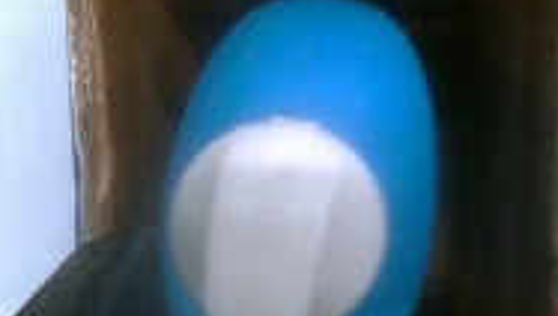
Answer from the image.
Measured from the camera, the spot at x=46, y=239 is 310 mm away.
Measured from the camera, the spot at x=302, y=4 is 123 mm away.
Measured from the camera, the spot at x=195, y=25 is 197 mm away.
